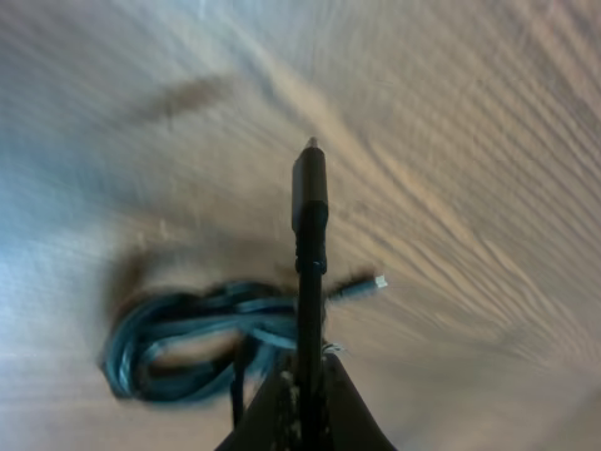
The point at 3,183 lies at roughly 14.1cm from the camera.
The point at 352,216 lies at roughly 21.7cm from the camera.
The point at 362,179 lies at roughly 20.5cm from the camera.
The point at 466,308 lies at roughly 33.0cm from the camera.
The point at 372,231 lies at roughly 22.9cm from the camera.
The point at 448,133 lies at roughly 21.1cm from the camera.
